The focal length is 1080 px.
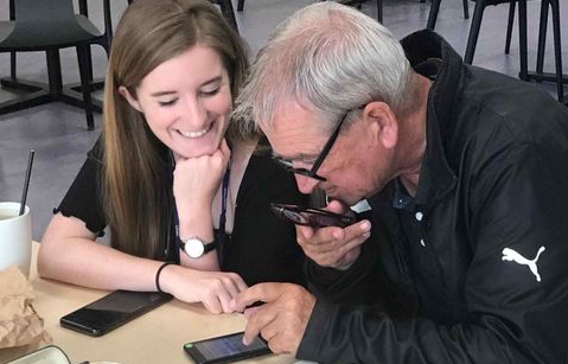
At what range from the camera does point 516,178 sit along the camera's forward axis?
1.37m

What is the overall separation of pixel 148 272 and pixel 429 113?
0.51 m

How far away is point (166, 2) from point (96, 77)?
3.56m

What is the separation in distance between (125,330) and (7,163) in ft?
9.49

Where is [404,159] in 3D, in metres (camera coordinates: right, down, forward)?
(0.17, -0.03, 1.55)

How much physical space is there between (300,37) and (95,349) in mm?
507

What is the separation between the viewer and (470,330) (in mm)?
1377

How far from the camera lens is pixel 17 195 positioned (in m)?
3.89

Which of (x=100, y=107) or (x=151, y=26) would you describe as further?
(x=100, y=107)

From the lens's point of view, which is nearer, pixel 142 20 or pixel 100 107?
pixel 142 20

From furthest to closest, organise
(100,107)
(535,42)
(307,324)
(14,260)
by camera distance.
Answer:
(535,42) → (100,107) → (14,260) → (307,324)

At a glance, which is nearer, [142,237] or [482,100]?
[482,100]

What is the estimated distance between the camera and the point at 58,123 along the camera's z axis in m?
4.72

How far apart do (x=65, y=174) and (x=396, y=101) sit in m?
2.82

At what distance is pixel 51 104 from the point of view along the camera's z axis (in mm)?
4994

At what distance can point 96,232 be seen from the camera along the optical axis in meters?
1.86

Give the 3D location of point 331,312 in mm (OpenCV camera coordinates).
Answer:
(62, 171, 1404)

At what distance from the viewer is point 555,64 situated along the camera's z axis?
506cm

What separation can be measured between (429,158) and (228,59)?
0.50m

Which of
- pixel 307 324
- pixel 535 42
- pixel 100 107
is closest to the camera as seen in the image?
pixel 307 324

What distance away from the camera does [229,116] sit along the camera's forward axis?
1810 millimetres

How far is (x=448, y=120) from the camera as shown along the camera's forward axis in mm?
1462

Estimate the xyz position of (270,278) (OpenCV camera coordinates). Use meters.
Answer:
(-0.02, 0.16, 1.81)
